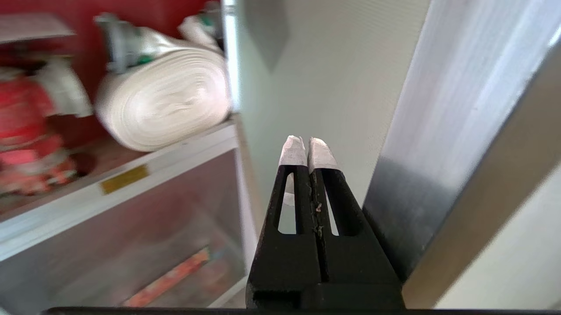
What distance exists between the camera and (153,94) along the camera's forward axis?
0.578 meters

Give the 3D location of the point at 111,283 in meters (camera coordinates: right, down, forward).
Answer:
(-0.421, 0.311, 0.694)

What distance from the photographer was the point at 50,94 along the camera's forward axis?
18.48 inches

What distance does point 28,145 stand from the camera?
477 millimetres

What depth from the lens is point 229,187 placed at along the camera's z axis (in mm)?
824

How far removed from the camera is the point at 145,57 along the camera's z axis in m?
0.552

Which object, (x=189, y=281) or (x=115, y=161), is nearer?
(x=115, y=161)

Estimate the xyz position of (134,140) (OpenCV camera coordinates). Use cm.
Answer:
(-30.9, -3.6, 59.1)

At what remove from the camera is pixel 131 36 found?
520 mm

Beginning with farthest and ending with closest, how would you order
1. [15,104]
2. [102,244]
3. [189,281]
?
[189,281] > [102,244] > [15,104]

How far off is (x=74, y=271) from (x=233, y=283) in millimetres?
659

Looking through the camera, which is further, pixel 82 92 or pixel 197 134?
pixel 197 134

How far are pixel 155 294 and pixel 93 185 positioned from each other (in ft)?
1.512

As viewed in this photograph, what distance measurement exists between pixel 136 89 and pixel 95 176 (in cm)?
18.9

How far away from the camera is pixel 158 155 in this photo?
61.2 cm

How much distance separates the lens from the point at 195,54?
596mm

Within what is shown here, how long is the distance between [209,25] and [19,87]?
35.9cm

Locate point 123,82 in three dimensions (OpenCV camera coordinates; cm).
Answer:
(-30.1, -14.4, 53.5)

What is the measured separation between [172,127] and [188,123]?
0.124 feet

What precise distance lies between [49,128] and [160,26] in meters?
0.309

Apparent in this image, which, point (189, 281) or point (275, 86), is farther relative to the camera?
point (189, 281)

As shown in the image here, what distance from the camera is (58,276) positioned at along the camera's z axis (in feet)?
1.907

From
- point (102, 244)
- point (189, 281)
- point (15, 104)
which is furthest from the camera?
point (189, 281)
